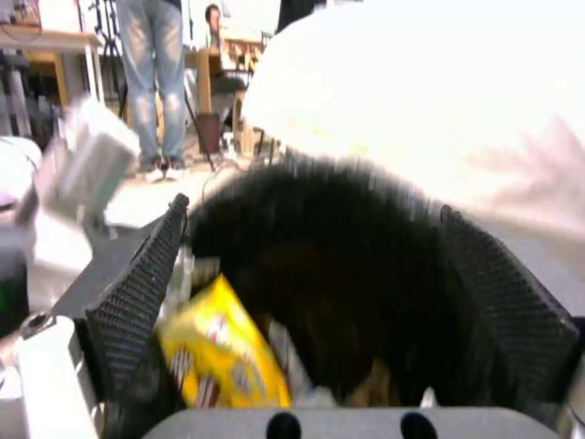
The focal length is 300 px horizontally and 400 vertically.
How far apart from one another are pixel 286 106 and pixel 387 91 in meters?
0.273

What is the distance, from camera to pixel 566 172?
230 mm

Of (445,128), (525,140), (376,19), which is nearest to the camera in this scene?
(525,140)

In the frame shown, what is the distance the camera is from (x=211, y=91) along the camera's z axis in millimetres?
2614

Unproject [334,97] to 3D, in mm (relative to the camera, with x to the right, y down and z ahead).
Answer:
(69, -154, 497)

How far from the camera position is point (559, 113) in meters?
0.229

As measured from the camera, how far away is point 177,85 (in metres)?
1.728

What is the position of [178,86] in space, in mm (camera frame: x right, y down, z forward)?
(-675, -591, 1737)

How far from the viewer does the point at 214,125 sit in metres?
2.331

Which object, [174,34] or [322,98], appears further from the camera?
[174,34]

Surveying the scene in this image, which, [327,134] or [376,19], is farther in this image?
[327,134]

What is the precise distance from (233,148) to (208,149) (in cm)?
19.9

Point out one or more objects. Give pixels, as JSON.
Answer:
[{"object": "yellow wrapper", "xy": [219, 353]}]

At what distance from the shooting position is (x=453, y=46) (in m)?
0.314

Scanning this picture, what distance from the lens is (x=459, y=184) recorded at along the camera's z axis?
32.8 cm

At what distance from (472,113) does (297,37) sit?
1.382 ft

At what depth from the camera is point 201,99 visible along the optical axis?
2531mm

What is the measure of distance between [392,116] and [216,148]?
209.5 centimetres
